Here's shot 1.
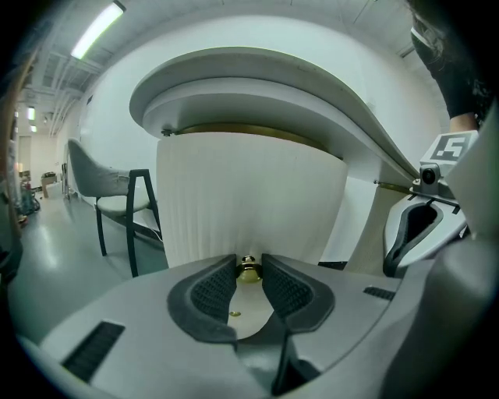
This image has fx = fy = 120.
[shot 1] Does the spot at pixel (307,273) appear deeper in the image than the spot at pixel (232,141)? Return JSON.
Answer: {"estimate": false}
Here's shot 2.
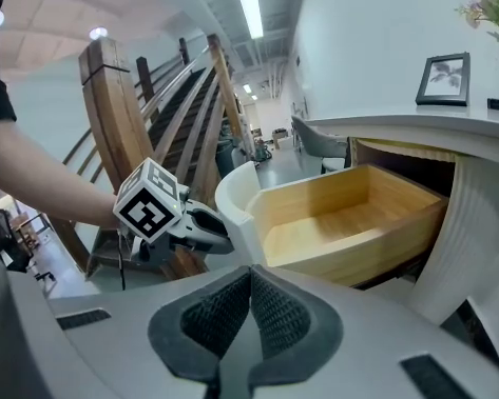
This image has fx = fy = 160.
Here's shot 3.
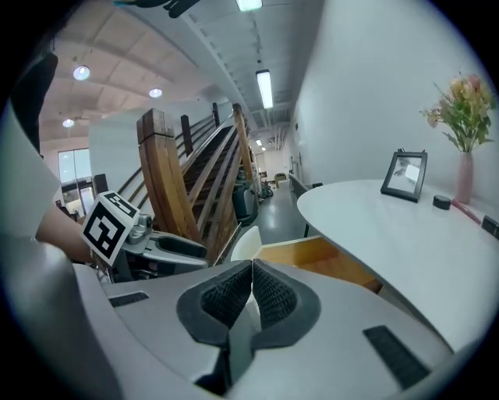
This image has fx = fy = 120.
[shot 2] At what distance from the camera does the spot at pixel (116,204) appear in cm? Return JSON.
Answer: {"estimate_cm": 17.2}
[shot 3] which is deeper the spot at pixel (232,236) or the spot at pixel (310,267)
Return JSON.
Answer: {"estimate": "spot at pixel (232,236)"}
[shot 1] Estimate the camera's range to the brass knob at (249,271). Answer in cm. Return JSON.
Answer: {"estimate_cm": 9.9}
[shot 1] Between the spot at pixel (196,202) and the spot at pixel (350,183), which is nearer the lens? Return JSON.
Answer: {"estimate": "spot at pixel (196,202)"}
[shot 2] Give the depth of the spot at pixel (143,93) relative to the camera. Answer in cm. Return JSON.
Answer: {"estimate_cm": 220.6}
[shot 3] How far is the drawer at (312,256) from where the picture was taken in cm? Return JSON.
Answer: {"estimate_cm": 36.2}
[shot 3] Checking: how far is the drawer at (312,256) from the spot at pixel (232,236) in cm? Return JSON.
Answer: {"estimate_cm": 133.4}
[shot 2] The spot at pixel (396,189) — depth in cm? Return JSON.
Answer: {"estimate_cm": 24.8}
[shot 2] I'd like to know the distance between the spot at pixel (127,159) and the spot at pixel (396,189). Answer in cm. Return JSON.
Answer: {"estimate_cm": 77.7}
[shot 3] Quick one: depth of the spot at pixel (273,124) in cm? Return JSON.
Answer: {"estimate_cm": 360.2}
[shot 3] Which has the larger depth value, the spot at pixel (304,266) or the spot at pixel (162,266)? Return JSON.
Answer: {"estimate": "spot at pixel (304,266)"}
